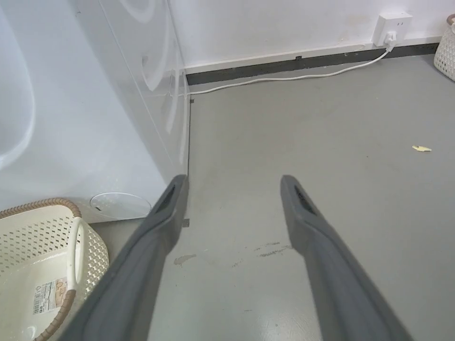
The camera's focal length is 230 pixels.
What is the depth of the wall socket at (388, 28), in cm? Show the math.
Actual span ≈ 11.1 cm
Edge pixels: (376, 24), (405, 34)
Span in the image = √((405 - 376)² + (34 - 24)²) = 31 px
Depth = focal length · actual span / span in the image = 230 · 11.1 / 31 = 82.4 cm
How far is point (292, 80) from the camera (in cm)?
87.8
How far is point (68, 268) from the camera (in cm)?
34.7
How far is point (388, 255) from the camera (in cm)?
48.1
